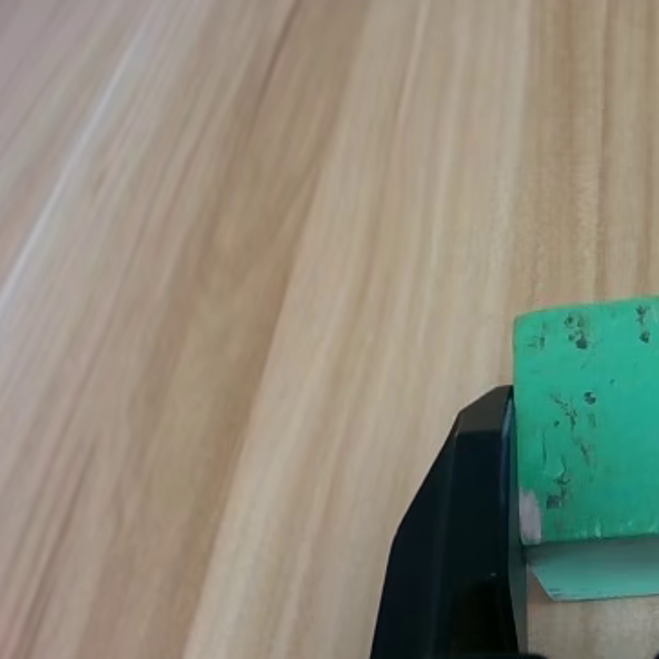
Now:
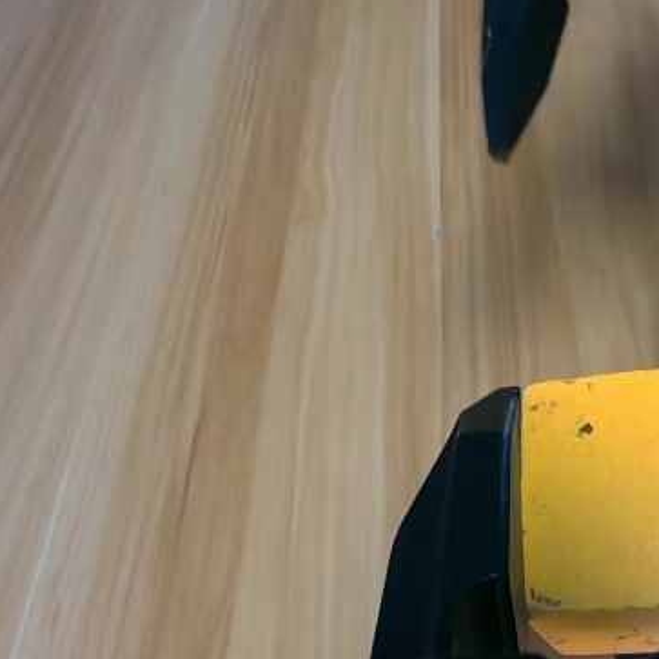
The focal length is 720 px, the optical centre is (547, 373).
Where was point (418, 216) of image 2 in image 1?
out of view
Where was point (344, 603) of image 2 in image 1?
[464, 179]
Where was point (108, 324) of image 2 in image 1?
out of view
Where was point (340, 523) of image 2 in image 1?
[465, 102]
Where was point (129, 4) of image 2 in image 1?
out of view
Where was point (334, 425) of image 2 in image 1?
[466, 11]
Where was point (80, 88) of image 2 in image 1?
out of view
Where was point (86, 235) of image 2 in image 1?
out of view
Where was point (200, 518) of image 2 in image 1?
[287, 94]
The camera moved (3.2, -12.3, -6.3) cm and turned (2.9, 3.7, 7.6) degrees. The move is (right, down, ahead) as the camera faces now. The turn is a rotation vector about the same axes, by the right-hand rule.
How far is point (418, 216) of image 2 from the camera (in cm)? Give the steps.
Same point in image 1: out of view, so can't triangulate
Estimated depth: about 35.2 cm
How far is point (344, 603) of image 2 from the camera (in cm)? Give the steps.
Same point in image 1: (464, 179)
Lens distortion: small
With the camera's turn undone = (464, 179) rotated by (-2.9, -3.7, -7.6) degrees = (395, 231)
Shift in y = 231 - 603 = -372 px
Pixels from centre = 231 - 373 = -142 px
Depth = (focal length * move down - pixels from centre * move ahead) / shift = (720 * (-12.3) - (-142) * (-6.3)) / (-372) = (-8856 - 894.6) / (-372) = -9750.6 / (-372) = 26.2 cm
